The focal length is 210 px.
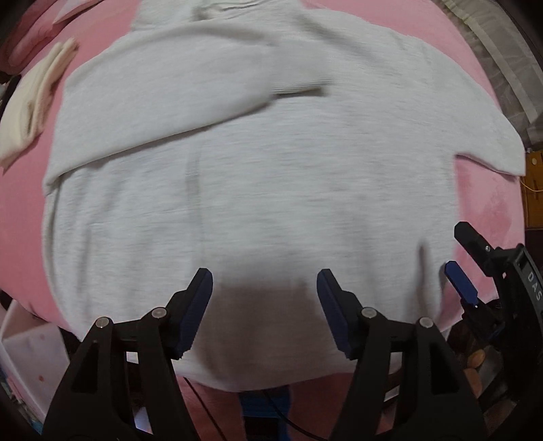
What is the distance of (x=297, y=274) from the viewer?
0.609ft

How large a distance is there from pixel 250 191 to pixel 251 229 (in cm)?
3.5

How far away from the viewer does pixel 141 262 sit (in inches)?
7.48

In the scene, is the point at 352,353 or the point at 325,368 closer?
the point at 352,353

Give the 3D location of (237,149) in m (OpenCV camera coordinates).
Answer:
(-0.031, -0.072, 0.195)

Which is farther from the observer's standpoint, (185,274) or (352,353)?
(185,274)

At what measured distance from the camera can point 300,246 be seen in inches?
7.30

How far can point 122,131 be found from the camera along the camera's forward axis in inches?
7.79

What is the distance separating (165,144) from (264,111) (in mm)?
113

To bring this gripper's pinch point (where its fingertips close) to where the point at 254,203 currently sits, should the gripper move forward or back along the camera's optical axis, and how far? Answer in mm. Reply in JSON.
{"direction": "forward", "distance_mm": 59}

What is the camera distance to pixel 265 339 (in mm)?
186

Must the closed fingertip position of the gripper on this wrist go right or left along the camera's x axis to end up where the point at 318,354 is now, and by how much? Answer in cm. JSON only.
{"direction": "right", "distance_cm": 5.3}

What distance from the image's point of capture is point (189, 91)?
7.86 inches

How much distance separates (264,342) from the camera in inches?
7.30

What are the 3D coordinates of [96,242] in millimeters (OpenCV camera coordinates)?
(-214, 24, 194)

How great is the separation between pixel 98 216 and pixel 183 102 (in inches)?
6.83

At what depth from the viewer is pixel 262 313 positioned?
0.19 m

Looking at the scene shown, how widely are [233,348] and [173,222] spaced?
142 millimetres

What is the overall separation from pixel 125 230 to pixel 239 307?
0.15 meters

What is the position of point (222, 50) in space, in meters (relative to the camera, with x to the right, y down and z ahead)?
(-0.061, -0.228, 0.201)

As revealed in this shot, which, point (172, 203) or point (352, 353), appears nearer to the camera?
point (352, 353)

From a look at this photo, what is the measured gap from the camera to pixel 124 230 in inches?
7.59

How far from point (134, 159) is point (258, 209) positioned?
0.16 meters

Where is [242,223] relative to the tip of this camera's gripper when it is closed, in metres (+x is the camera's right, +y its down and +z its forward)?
(-0.024, -0.034, 0.057)

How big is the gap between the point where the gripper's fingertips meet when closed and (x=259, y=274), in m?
0.06
